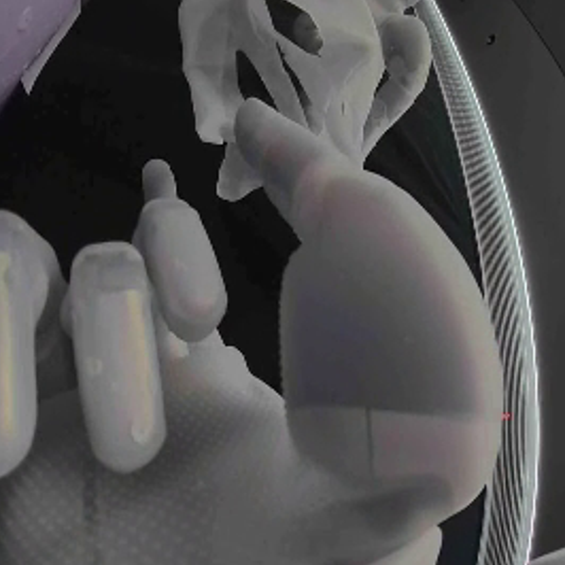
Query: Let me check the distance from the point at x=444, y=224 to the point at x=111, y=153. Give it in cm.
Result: Roughly 118.0 cm.
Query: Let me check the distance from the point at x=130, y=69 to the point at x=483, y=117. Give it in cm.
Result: Roughly 178.4 cm.
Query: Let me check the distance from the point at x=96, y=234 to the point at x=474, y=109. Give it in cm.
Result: Roughly 192.1 cm.
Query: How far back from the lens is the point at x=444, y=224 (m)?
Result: It's 1.072 m away.
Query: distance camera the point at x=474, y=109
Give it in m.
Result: About 1.382 m from the camera.
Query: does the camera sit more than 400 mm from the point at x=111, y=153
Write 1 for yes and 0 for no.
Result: 1
